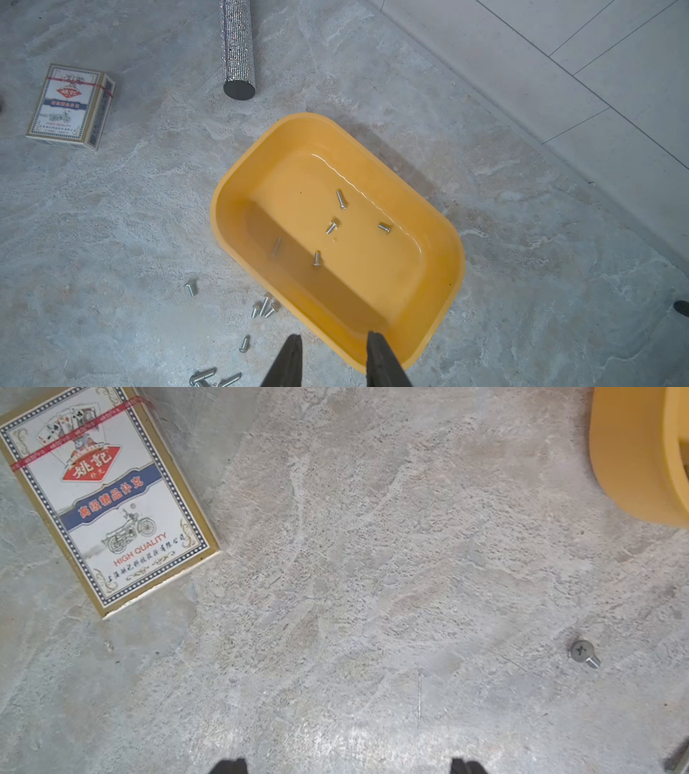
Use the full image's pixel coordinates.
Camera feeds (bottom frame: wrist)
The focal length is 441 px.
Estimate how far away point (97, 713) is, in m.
0.207
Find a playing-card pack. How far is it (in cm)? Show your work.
Location: (103, 484)
Endpoints: (46, 522), (170, 452)
Size in the image = √((170 - 46)² + (522 - 452)²) = 142 px
Physical size ≈ 5.7 cm
Distance from the camera = focal length · physical size / size in the image = 441 · 5.7 / 142 = 17.7 cm
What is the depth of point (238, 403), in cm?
20.3
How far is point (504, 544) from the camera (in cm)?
22.3
